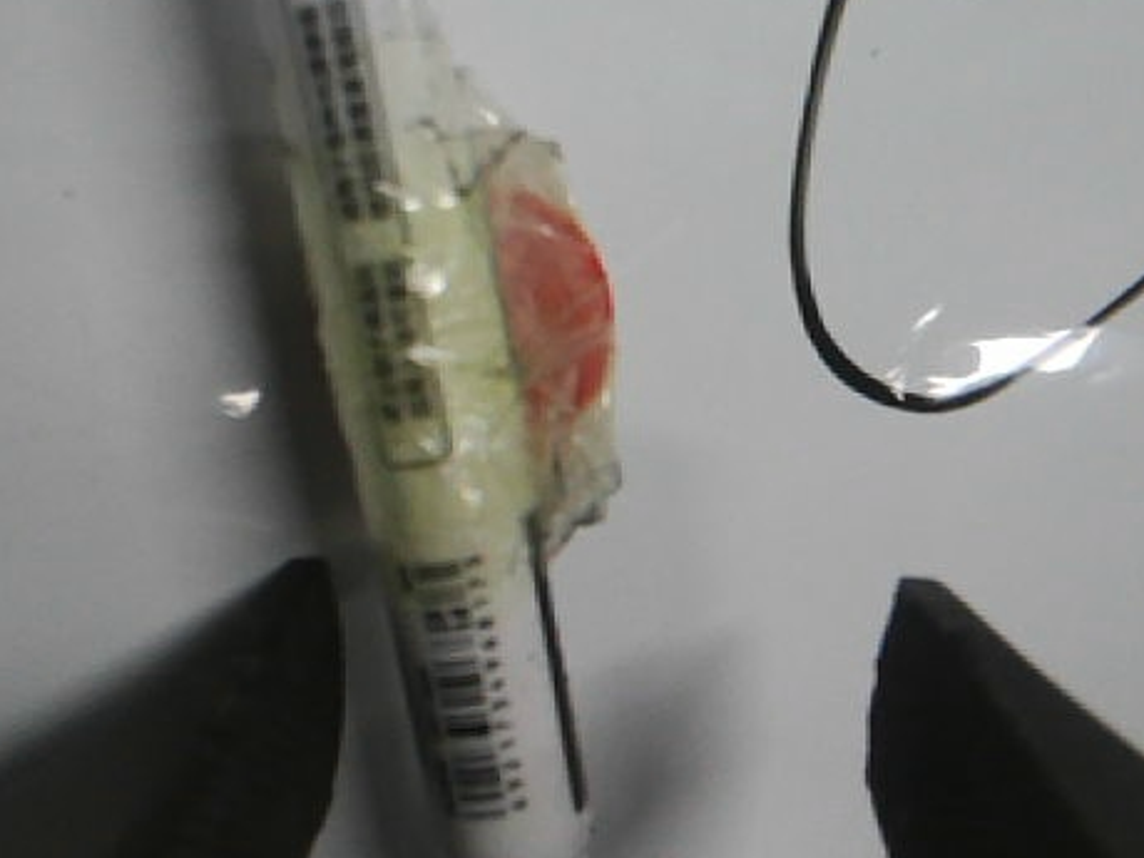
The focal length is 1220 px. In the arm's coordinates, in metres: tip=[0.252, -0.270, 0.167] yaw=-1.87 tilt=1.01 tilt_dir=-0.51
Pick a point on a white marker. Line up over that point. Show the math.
White marker: at (436, 438)
Spot straight below the gripper: (582, 684)
Offset right in the picture ≈ -0.021 m
Offset up in the picture ≈ 0.012 m
Picture right, in the arm's axes = (cos(yaw), sin(yaw)) = (cos(-1.87), sin(-1.87)) = (-0.295, -0.956)
Picture up, in the arm's axes = (-sin(yaw), cos(yaw)) = (0.956, -0.295)
Move = offset right · picture right + offset up · picture up = -0.021 · (-0.295, -0.956) + 0.012 · (0.956, -0.295) = (0.018, 0.017) m
Target = tip + move = (0.252, -0.270) + (0.018, 0.017) = (0.270, -0.253) m
Distance to move = √(0.018² + 0.017²) = 0.025 m
Lined up before moving (within 0.02 m)? 0.025 ≥ 0.02, so no
